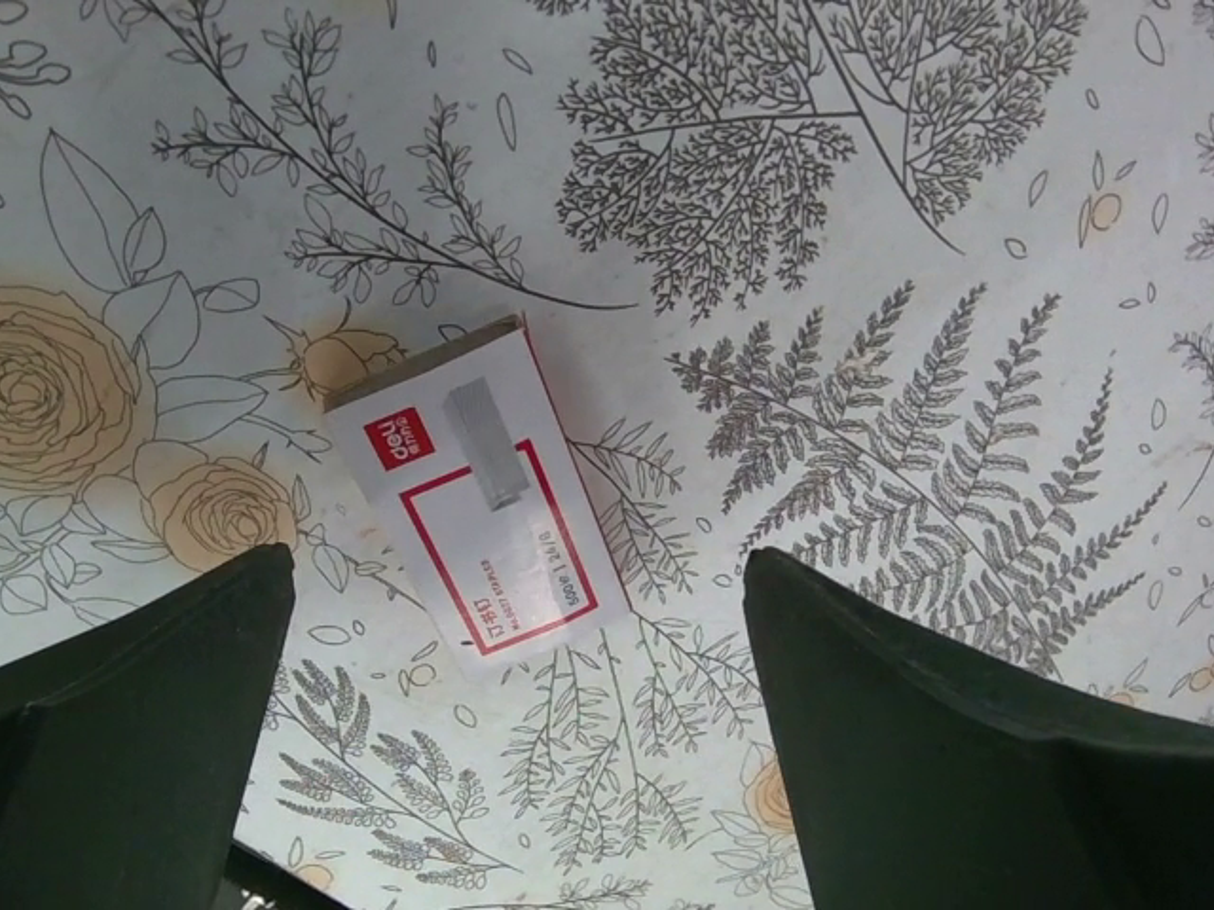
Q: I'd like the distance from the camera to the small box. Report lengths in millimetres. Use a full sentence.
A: From the lens, the small box is about 149 millimeters away.
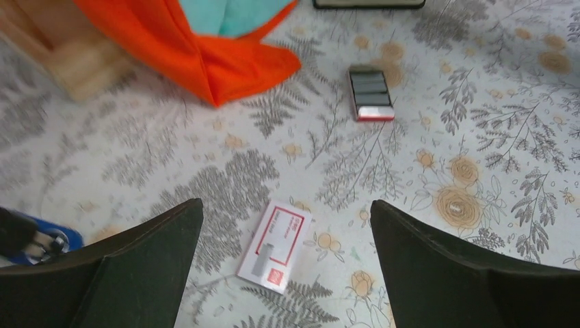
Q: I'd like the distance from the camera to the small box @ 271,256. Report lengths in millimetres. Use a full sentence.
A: From the lens, the small box @ 271,256 is about 229 millimeters away.
